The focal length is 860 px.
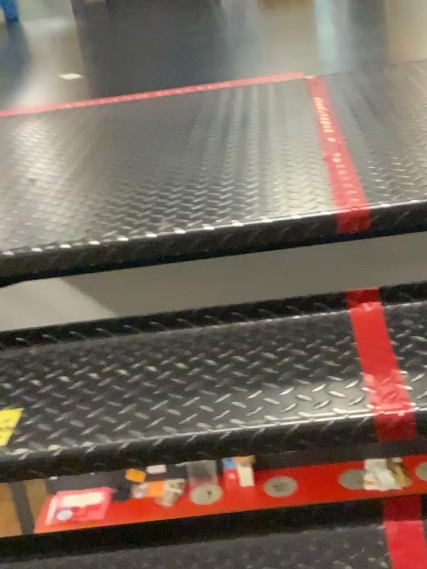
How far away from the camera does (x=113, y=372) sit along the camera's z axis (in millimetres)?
1280

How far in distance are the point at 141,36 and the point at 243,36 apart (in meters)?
0.60

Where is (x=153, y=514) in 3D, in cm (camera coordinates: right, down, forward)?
(-8, 31, 118)

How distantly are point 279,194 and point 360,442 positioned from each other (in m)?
0.48

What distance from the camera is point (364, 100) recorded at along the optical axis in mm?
1947

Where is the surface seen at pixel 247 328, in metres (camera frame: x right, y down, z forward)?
(0.05, 0.07, 1.35)

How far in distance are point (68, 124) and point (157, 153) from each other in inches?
18.7

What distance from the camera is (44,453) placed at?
44.2 inches

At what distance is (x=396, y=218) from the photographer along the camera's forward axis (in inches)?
50.2

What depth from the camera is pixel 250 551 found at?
3.72 ft

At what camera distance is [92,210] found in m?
1.47

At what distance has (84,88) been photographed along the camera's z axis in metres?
2.63

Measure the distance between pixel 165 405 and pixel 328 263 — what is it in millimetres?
1191

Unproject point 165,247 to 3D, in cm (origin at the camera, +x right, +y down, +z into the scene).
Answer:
(-7, -6, 133)

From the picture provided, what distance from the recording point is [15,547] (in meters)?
1.20

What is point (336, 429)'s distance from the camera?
110cm
